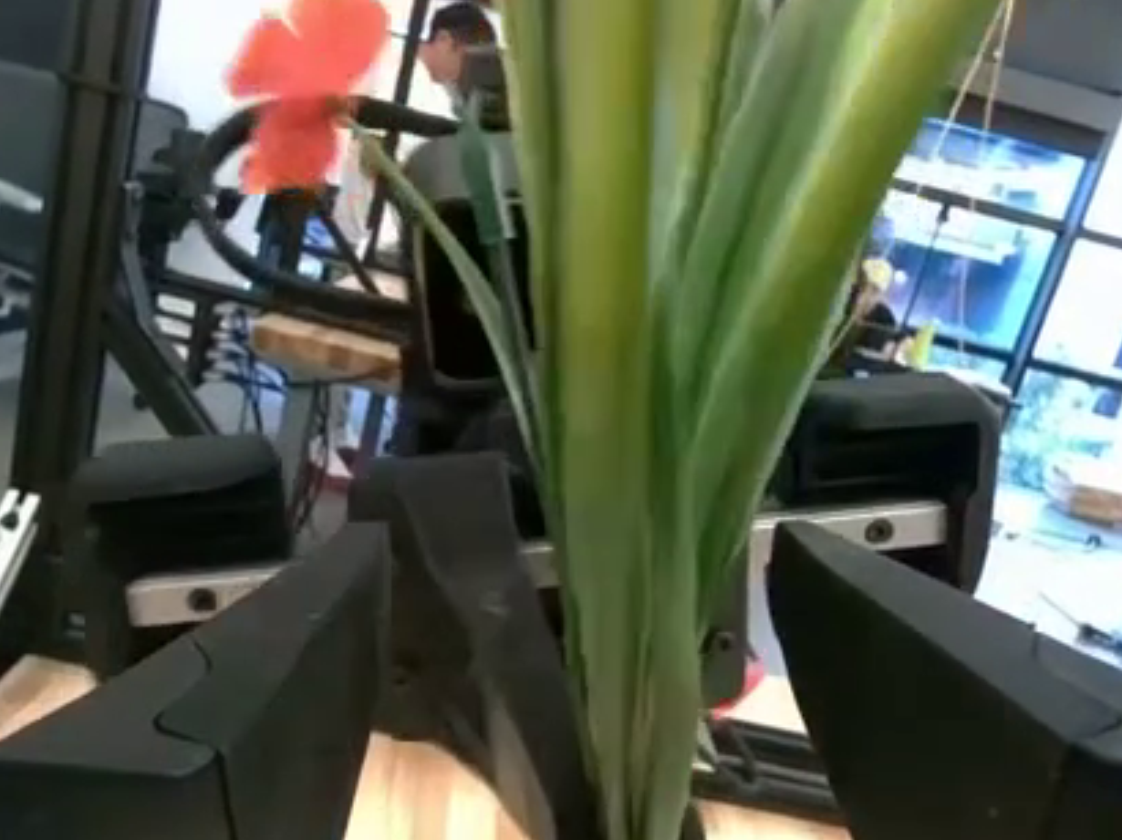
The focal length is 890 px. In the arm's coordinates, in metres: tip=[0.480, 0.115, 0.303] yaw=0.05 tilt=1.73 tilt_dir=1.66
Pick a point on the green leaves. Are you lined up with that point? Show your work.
Green leaves: pixel (701, 343)
Spot straight below the gripper: (602, 565)
Offset right in the picture ≈ 0.004 m
Offset up in the picture ≈ -0.003 m
Picture right, in the arm's axes = (cos(yaw), sin(yaw)) = (cos(0.05), sin(0.05)) = (0.999, 0.050)
Picture up, in the arm's axes = (-sin(yaw), cos(yaw)) = (-0.050, 0.999)
Move = offset right · picture right + offset up · picture up = 0.004 · (0.999, 0.050) + (-0.003) · (-0.050, 0.999) = (0.004, -0.003) m
New position = tip + move = (0.480, 0.115) + (0.004, -0.003) = (0.484, 0.112) m
Length of the move = √(0.004² + (-0.003)²) = 0.005 m
Lined up (within 0.02 m)? 0.005 < 0.02, so yes
